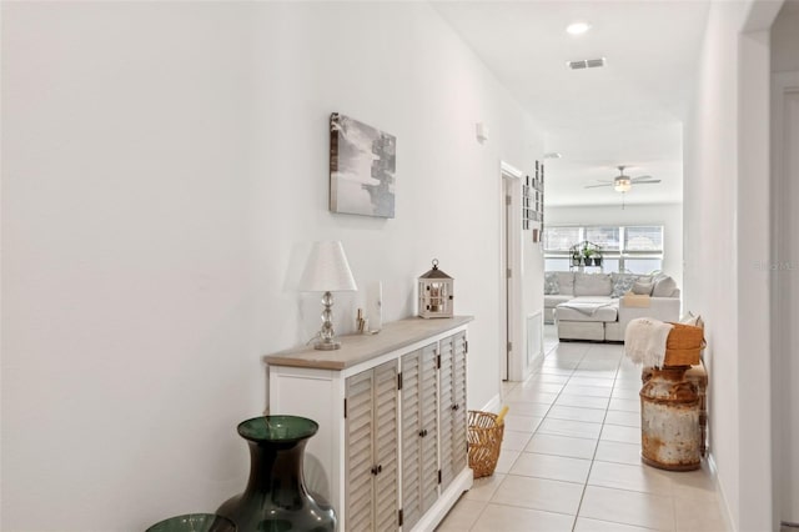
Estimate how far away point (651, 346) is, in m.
3.527
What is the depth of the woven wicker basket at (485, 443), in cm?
335.2
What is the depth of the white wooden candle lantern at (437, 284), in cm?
325.0
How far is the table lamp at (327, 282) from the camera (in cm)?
211.1
